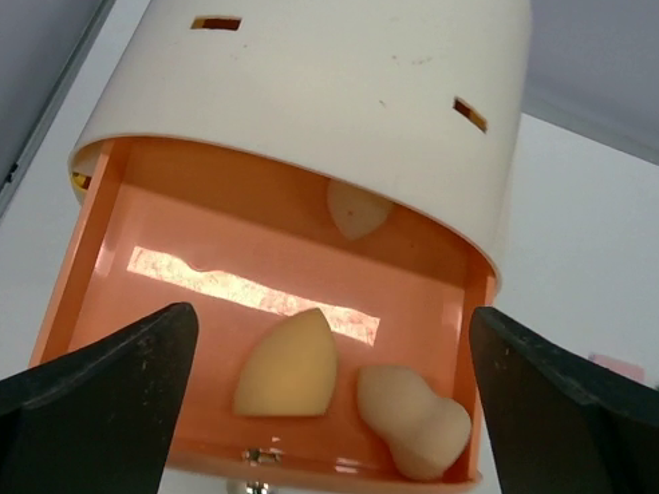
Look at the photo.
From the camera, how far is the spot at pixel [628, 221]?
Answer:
Its depth is about 0.517 m.
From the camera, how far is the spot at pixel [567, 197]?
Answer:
Its depth is about 0.512 m.
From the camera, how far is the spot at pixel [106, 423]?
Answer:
Its depth is about 0.099 m.
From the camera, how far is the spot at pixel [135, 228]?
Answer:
Its depth is about 0.245 m.
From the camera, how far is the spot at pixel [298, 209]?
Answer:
Its depth is about 0.264 m.
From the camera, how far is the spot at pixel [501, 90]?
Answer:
Its depth is about 0.247 m.
